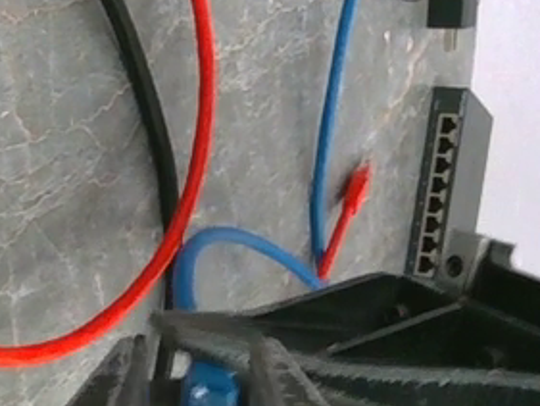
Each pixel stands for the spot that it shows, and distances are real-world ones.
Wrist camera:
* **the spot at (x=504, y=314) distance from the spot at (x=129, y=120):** 0.142 m
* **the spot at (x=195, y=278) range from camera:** 0.337 m
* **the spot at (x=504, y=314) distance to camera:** 0.213 m
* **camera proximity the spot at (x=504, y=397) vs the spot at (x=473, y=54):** the spot at (x=504, y=397)
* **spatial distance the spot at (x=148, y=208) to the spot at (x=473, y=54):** 0.483 m
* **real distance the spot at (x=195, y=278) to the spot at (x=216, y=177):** 0.043 m
